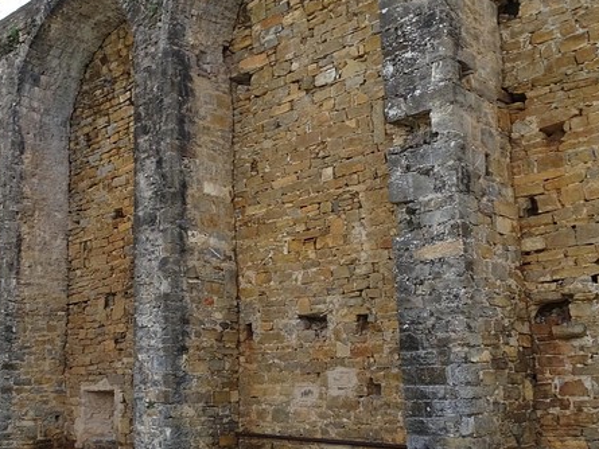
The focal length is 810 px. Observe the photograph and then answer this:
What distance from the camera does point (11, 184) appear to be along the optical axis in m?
12.2

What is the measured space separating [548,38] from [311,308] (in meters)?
3.63

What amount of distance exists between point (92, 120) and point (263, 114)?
3910mm

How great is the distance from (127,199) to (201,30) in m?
2.80

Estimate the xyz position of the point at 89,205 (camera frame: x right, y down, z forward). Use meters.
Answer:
(-3.25, -0.30, 12.31)

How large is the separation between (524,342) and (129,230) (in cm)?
618

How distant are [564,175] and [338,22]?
329 centimetres

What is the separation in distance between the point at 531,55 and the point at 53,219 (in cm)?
786

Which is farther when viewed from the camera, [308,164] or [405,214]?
[308,164]

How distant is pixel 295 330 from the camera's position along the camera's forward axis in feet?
29.8

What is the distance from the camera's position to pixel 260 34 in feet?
33.1

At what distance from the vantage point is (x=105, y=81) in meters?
12.4

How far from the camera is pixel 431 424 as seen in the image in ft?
21.3

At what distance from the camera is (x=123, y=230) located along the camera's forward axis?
37.9ft

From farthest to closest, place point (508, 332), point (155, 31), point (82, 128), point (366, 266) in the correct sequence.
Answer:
point (82, 128)
point (155, 31)
point (366, 266)
point (508, 332)

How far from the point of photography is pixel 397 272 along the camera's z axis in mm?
6995

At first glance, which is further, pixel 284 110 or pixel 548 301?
pixel 284 110

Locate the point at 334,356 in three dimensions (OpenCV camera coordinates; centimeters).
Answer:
(37, 142, 865)

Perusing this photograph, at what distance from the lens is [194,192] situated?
9684mm

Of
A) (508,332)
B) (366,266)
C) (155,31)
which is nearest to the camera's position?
(508,332)

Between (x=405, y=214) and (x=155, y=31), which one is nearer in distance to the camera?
(x=405, y=214)

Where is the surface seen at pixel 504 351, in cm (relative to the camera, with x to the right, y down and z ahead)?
(169, 106, 682)

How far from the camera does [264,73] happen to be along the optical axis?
9.96m
